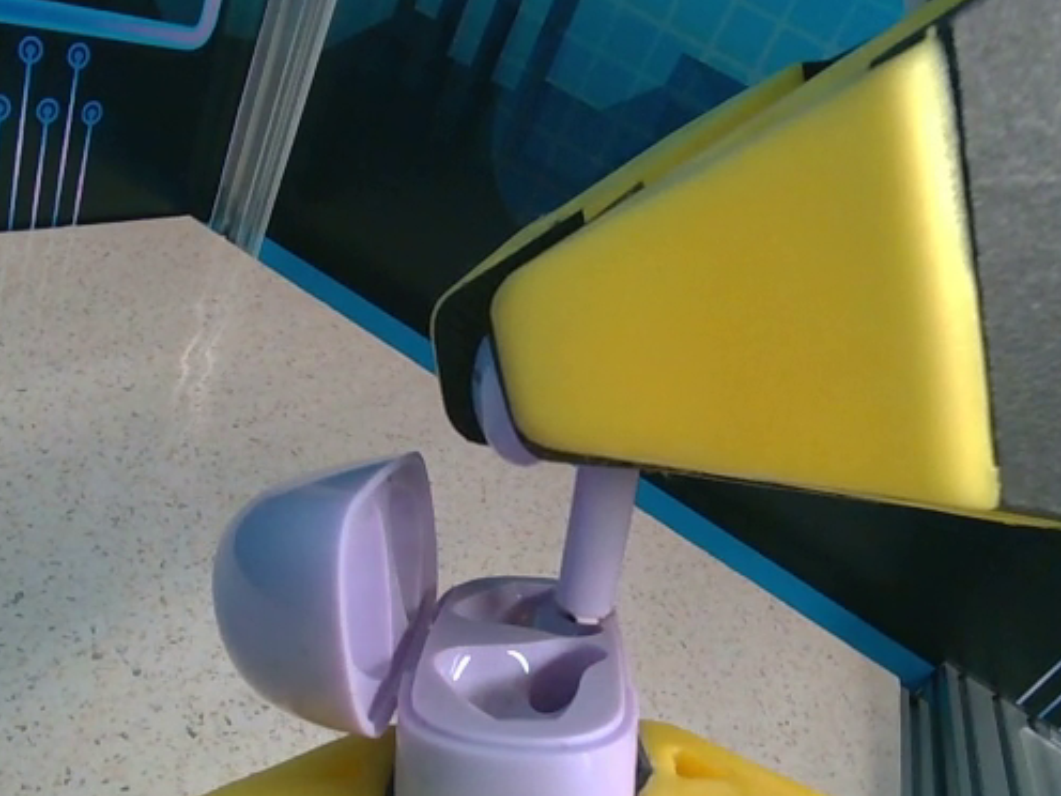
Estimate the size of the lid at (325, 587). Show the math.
Real span ≈ 2.2 cm
Edge pixels: (325, 476), (325, 724)
Span in the image = 724 − 476 = 248 px
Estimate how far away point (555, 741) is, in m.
0.06
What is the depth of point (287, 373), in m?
0.59
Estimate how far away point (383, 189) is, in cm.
73.6
